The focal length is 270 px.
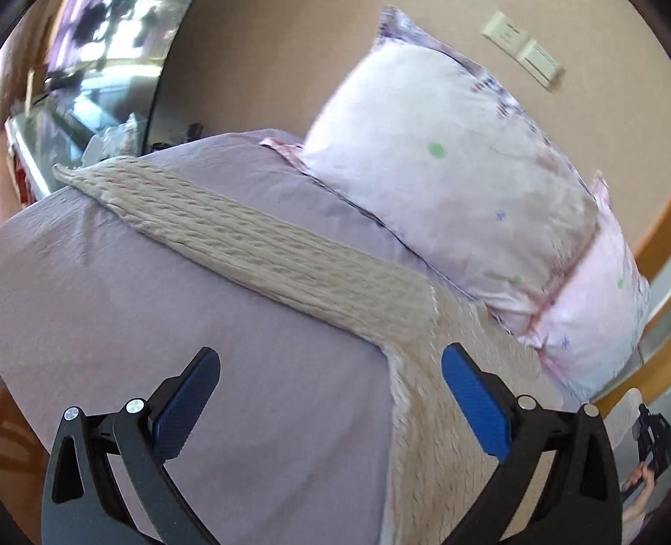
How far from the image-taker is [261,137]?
16.63 inches

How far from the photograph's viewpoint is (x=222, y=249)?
0.698 ft

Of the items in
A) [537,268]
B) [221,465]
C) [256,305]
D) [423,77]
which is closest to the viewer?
[221,465]

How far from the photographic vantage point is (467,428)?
8.41 inches

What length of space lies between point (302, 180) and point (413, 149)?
16.5cm

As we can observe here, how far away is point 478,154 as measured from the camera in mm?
320

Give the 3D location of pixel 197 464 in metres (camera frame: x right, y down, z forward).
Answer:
(-0.075, 0.106, 0.105)

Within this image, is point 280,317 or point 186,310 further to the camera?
point 280,317

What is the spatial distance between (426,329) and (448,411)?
9.7 cm

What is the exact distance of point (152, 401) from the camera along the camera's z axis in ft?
0.209

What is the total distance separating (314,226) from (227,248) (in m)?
0.126

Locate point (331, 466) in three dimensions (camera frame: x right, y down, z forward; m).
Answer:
(-0.002, 0.127, 0.143)

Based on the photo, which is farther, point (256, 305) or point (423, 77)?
point (423, 77)

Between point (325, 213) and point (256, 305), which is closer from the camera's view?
point (256, 305)

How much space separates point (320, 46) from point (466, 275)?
1.785 feet

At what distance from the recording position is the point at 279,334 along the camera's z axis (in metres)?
0.196

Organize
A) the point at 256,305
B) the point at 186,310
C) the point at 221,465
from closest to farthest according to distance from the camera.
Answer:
1. the point at 221,465
2. the point at 186,310
3. the point at 256,305

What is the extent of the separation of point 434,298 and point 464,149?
0.708 feet

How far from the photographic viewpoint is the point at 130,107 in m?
0.415

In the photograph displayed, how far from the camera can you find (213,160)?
0.300 meters

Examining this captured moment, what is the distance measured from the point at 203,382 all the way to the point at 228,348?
0.080m

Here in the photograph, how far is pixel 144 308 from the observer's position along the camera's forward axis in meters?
0.148

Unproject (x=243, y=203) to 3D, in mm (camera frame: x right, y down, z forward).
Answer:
(-100, -76, 275)
